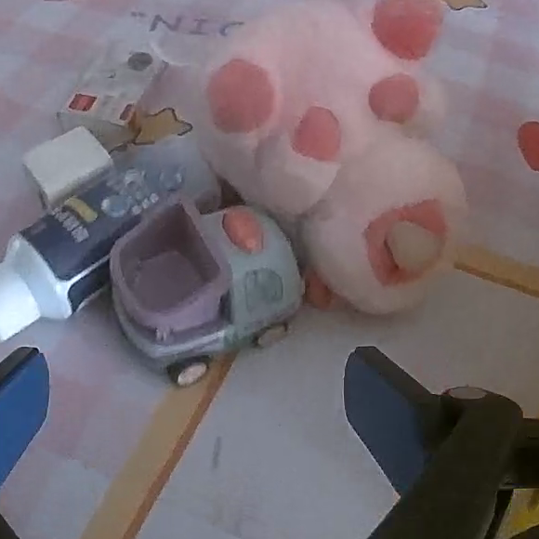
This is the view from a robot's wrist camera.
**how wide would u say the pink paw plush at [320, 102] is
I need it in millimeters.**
69 millimeters

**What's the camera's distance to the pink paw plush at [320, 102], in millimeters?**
205 millimeters

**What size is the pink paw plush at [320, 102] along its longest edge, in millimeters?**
97 millimeters

